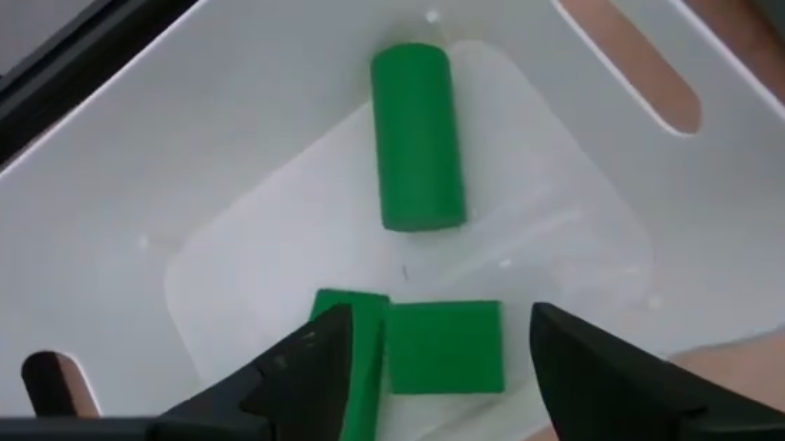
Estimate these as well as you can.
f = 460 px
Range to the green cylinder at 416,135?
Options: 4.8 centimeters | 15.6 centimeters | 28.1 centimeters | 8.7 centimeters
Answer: 15.6 centimeters
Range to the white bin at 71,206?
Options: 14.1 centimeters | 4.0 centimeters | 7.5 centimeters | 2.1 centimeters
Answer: 14.1 centimeters
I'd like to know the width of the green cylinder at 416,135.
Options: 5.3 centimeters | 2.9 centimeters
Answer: 2.9 centimeters
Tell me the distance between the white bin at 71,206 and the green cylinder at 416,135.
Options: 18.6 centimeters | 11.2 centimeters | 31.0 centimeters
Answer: 11.2 centimeters
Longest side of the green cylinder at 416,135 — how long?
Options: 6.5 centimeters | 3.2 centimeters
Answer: 6.5 centimeters
